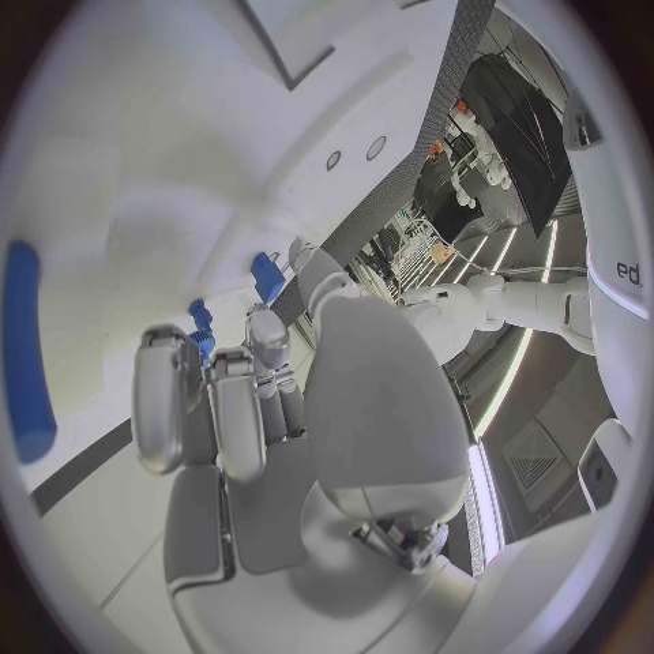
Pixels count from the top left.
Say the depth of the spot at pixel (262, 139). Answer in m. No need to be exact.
about 0.06 m
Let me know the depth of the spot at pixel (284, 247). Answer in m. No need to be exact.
about 0.16 m
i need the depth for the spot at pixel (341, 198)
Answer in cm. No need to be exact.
about 17 cm
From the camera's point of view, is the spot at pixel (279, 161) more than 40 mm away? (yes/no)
yes
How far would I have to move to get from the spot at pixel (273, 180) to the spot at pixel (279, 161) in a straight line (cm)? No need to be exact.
about 1 cm
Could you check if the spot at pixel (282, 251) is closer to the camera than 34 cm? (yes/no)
yes
